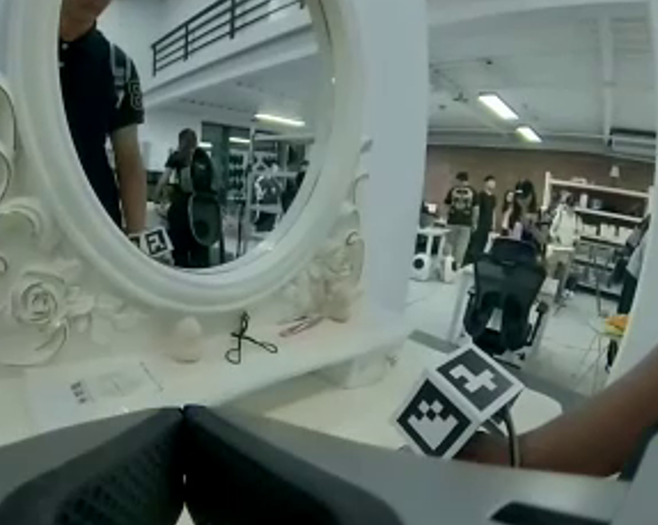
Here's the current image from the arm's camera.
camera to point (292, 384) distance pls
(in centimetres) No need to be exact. 57
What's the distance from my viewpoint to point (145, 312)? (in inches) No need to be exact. 15
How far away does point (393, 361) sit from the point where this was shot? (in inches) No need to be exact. 25
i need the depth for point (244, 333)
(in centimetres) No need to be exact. 50
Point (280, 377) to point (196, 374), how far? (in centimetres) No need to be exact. 11
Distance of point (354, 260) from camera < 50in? yes
